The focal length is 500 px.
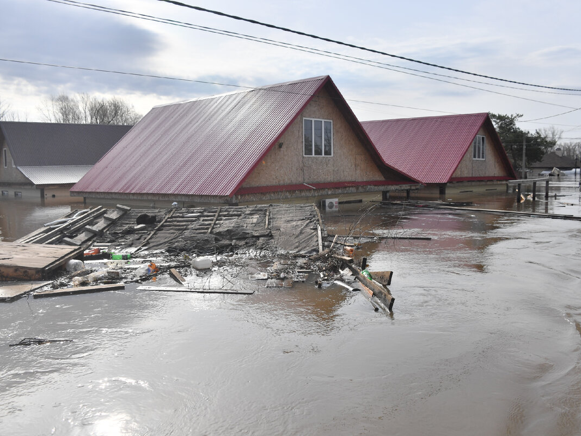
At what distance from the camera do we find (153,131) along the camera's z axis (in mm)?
28196

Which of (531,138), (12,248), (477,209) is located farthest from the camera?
(531,138)

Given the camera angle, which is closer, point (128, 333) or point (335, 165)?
point (128, 333)

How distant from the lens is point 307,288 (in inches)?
360

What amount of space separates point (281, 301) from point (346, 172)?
665 inches

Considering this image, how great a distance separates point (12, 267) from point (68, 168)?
36463 mm

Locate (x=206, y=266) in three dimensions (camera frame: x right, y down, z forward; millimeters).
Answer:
(-1824, 1043, 10813)

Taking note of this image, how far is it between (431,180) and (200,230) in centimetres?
2141

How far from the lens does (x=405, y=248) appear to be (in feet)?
42.3

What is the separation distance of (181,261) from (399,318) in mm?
5980

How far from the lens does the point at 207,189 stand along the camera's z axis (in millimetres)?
18531

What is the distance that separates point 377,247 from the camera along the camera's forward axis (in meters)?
13.1

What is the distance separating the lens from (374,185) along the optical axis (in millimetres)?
25326

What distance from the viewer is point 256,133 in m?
20.9

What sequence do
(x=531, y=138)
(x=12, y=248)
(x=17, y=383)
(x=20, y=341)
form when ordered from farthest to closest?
(x=531, y=138) → (x=12, y=248) → (x=20, y=341) → (x=17, y=383)

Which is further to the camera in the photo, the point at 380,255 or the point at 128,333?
the point at 380,255

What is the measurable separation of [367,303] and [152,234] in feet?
25.3

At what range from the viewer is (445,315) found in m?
7.35

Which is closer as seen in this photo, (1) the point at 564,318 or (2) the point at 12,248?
(1) the point at 564,318

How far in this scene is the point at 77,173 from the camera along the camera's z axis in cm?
4246

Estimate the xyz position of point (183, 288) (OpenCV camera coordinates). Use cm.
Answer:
(-194, 129, 912)

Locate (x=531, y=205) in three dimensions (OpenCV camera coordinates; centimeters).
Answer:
(1240, -63, 2529)

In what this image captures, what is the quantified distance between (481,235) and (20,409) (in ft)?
43.9
